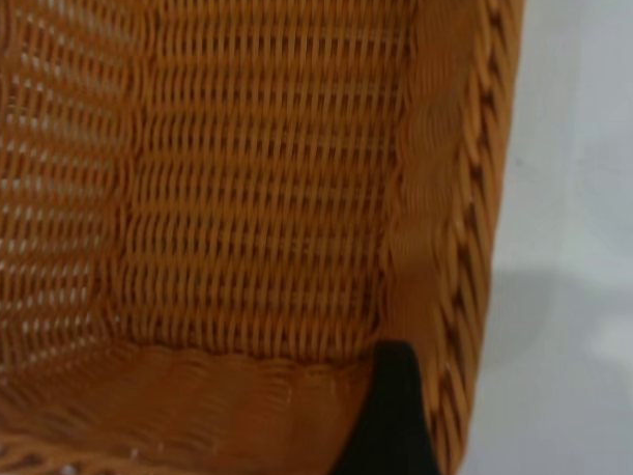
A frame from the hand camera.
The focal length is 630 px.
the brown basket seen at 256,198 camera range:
11.0 inches
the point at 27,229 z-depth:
9.9 inches
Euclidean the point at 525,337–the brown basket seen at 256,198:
5.0 inches
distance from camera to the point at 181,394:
9.7 inches
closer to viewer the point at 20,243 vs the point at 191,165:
The point at 20,243
